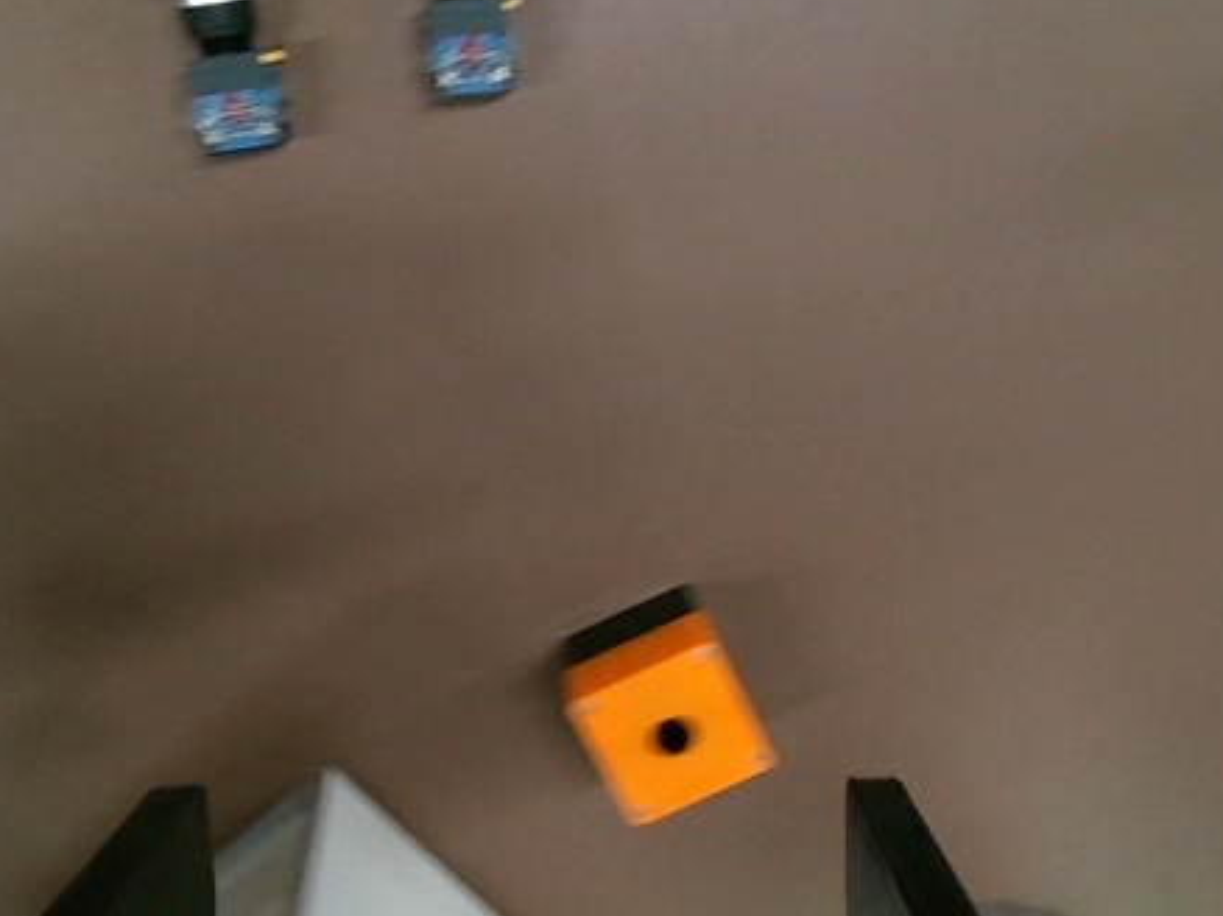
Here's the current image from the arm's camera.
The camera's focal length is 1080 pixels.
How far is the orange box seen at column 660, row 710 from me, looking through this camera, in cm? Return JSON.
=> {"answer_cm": 50.6}
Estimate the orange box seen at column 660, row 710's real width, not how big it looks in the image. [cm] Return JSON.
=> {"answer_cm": 7.8}
